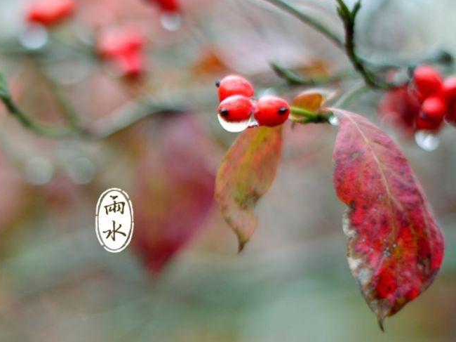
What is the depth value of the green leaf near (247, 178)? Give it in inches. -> 9.1in.
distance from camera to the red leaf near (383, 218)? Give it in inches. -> 8.8in.
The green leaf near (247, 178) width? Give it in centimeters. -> 1.3cm.
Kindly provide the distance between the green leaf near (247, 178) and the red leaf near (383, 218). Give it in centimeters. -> 3.2cm.
